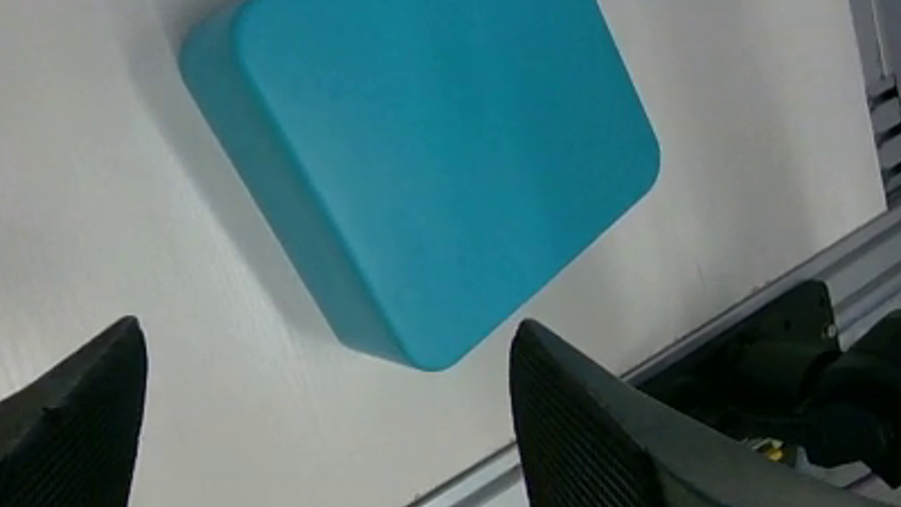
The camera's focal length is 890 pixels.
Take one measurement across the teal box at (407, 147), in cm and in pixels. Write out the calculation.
Physical size ≈ 18.7 cm
Endpoints: (272, 225), (608, 33)
Size in the image = √((608 − 272)² + (225 − 33)²) = 387 px
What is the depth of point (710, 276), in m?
0.569
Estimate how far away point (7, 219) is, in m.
0.364
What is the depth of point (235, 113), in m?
0.371
